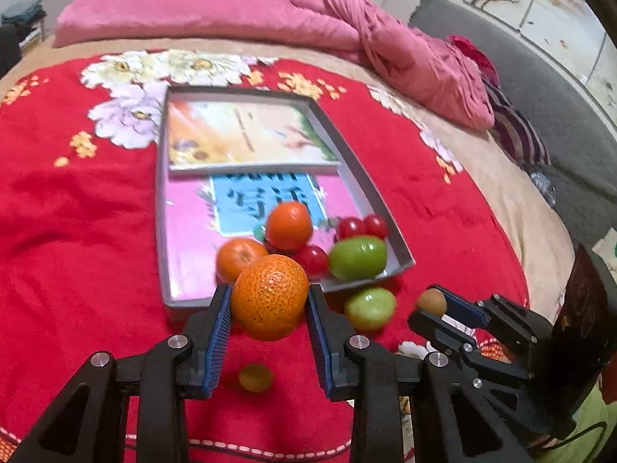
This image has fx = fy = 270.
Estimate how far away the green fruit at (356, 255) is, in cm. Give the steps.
Physical size ≈ 3.6 cm
Edges: (355, 236), (359, 279)
Size in pixels = sqrt((359 - 355)^2 + (279 - 236)^2) = 43 px
Distance from the camera = focal length * physical size / size in pixels = 270 * 3.6 / 43 = 22.6 cm
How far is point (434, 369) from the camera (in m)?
0.06
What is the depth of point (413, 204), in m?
0.34
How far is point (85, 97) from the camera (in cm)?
28.5
